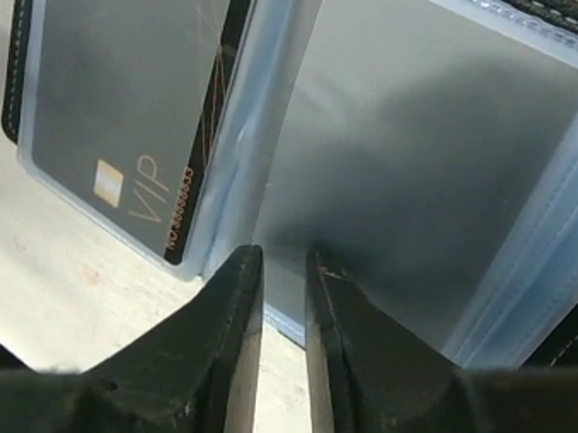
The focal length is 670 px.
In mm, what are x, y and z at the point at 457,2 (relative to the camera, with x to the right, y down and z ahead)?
(28, -36, 110)

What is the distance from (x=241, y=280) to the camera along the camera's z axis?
0.121 meters

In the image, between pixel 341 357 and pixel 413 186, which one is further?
pixel 413 186

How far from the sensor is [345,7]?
11.9cm

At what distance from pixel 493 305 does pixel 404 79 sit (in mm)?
47

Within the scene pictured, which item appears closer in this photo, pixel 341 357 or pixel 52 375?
pixel 52 375

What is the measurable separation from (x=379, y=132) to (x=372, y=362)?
5.4 cm

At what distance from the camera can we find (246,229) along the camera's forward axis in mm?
155

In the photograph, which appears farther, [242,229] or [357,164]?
[242,229]

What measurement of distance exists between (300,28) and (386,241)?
4.5cm

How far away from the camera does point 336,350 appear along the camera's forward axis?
90 millimetres

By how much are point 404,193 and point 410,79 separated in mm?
23

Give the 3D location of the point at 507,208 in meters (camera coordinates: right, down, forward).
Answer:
(0.039, -0.001, 0.120)

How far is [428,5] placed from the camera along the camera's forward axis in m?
0.112

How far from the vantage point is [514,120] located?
0.370 ft

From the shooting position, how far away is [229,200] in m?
0.153

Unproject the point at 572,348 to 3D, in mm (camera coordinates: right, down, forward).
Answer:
(54, 25, 128)

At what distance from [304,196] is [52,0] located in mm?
76

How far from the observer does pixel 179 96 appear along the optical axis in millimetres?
146

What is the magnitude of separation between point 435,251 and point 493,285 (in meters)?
0.013

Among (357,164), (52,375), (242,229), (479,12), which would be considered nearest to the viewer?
(52,375)

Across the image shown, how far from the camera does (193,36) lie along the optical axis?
0.137 metres

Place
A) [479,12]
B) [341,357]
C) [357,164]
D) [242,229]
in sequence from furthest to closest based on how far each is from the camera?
1. [242,229]
2. [357,164]
3. [479,12]
4. [341,357]
